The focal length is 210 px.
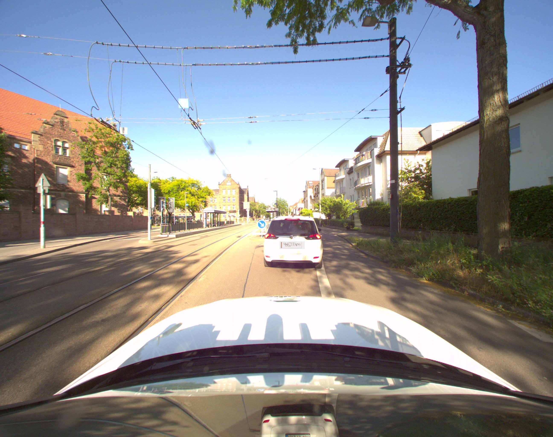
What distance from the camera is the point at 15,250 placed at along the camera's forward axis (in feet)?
34.9

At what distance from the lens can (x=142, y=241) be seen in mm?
13958

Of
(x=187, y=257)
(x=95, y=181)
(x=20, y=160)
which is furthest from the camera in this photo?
(x=95, y=181)

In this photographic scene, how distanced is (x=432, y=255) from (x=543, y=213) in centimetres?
393

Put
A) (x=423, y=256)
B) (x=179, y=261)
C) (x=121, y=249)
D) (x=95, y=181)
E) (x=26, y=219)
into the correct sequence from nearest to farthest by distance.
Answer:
(x=423, y=256) → (x=179, y=261) → (x=121, y=249) → (x=26, y=219) → (x=95, y=181)

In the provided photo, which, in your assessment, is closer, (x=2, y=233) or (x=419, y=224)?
(x=419, y=224)

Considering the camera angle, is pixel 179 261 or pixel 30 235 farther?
pixel 30 235

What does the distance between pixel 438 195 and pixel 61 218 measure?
3220 cm

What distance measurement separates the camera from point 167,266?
6.86m

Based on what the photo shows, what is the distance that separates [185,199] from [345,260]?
168 ft

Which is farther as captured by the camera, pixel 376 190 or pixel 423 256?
pixel 376 190

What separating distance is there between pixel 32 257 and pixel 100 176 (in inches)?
1014

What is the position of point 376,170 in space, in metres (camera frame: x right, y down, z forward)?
(11.41, -5.49, 24.68)

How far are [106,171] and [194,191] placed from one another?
24.1 meters

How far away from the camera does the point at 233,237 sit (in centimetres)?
1747

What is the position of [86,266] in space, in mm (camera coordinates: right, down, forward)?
(-6762, 1704, 7234)

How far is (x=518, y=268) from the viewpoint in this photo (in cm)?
408

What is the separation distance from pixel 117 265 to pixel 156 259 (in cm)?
120

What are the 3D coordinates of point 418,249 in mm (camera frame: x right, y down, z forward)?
(4672, 1063, 7026)

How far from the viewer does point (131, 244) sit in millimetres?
13256

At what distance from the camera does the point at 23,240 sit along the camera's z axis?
1519 cm

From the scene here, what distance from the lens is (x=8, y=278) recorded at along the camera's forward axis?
5893mm

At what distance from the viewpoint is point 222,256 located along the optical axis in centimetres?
863
